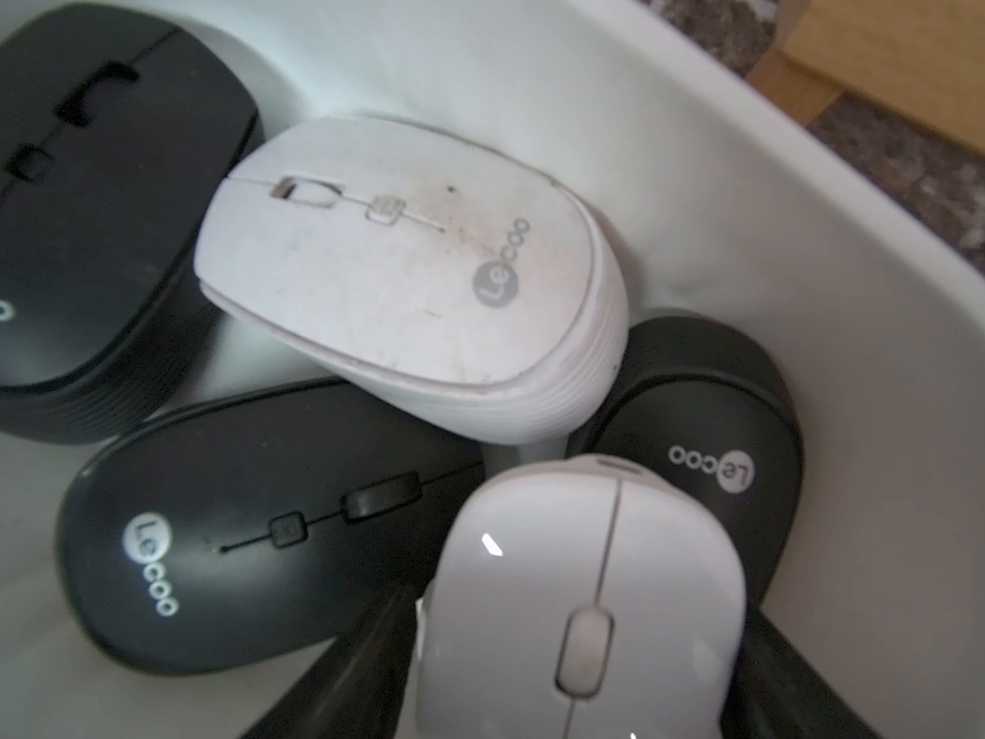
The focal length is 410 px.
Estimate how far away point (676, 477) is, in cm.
9.5
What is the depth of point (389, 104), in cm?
10.7
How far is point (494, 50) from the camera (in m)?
0.073
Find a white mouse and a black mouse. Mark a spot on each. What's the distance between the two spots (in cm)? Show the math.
White mouse: pixel (412, 257), depth ≈ 8.1 cm
Black mouse: pixel (239, 524), depth ≈ 8.9 cm
Gap in the image plane ≈ 6.5 cm
Depth gap = 8.9 - 8.1 = 0.8 cm
Distance = √(gap in the image plane² + depth gap²) = √(6.5² + 0.8²) = 6.5 cm
